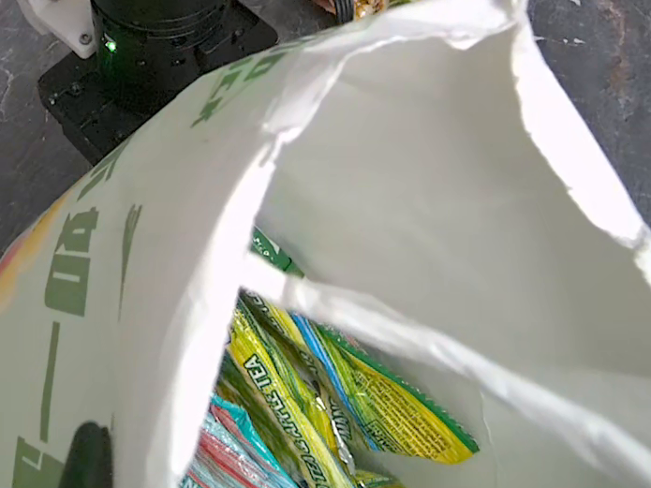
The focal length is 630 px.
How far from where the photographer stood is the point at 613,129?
0.45m

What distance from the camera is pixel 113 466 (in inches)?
3.13

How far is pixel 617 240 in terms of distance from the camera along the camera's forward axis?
0.13 m

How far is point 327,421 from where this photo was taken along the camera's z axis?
0.27 meters
